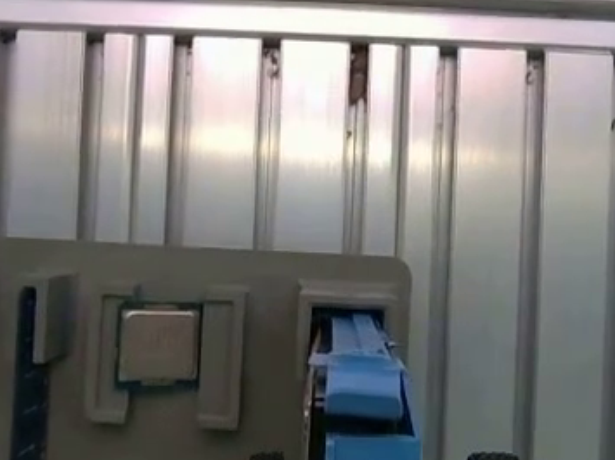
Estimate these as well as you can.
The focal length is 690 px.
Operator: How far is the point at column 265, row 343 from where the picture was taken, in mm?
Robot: The point at column 265, row 343 sits about 299 mm away.
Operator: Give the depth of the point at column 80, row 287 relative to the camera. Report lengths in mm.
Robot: Somewhere near 302 mm.
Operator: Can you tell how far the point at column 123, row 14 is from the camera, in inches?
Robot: I'd estimate 12.3 in.
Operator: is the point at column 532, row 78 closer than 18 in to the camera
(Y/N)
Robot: Y
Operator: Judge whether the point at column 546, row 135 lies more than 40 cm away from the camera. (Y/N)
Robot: N
